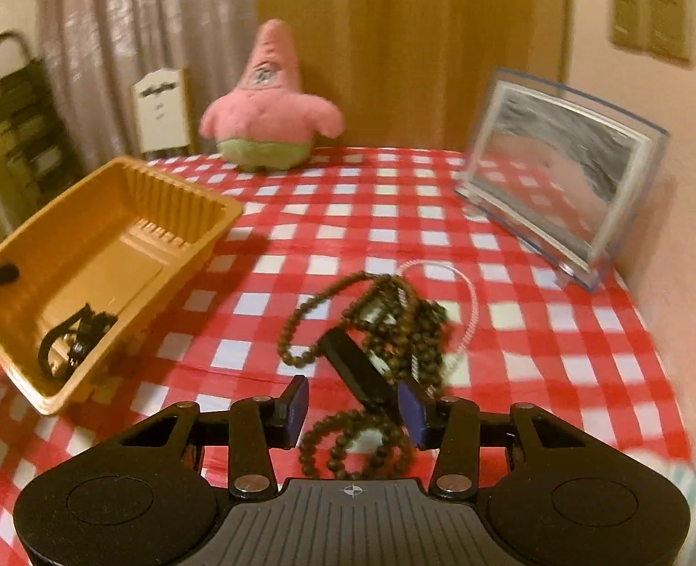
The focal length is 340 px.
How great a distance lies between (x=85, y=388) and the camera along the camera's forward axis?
20.3cm

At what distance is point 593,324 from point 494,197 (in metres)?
0.180

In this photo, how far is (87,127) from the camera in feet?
4.728

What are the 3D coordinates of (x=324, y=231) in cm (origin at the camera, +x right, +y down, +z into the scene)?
(-2.5, -5.6, 37.0)

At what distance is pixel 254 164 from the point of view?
495 millimetres

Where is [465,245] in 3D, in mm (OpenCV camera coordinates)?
(120, -39, 339)

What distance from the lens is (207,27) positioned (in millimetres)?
1095

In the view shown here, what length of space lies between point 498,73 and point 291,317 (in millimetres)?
351

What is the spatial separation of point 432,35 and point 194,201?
1.389ft

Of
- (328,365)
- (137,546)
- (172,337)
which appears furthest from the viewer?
(172,337)

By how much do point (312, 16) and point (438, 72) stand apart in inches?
8.66

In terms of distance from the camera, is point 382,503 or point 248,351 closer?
point 382,503

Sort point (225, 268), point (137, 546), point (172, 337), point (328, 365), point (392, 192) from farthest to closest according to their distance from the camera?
point (392, 192) > point (225, 268) > point (172, 337) > point (328, 365) > point (137, 546)

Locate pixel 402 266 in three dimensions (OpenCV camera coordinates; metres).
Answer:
(0.050, -0.015, 0.319)

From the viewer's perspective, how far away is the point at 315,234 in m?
0.367

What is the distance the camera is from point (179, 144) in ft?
4.512

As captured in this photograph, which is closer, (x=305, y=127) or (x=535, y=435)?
(x=535, y=435)

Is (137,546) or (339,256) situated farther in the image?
(339,256)

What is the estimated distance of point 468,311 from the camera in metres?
0.271

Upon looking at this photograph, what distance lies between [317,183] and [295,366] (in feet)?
0.981

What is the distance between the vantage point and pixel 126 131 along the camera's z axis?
4.698ft

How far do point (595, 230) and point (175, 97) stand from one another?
158.6 cm

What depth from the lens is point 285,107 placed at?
438 millimetres
